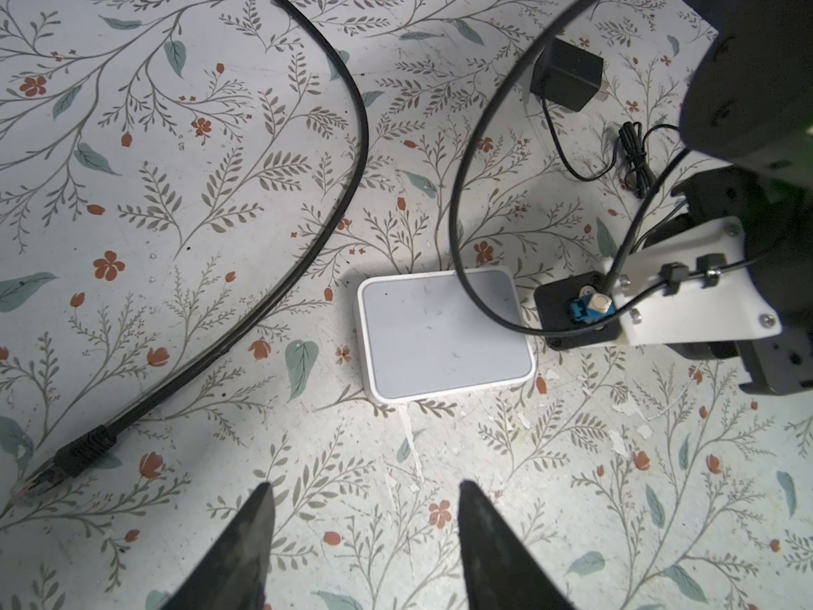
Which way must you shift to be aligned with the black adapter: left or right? Right.
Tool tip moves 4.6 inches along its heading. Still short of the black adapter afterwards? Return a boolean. True
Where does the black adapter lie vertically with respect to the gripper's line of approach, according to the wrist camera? Up 4.7 inches.
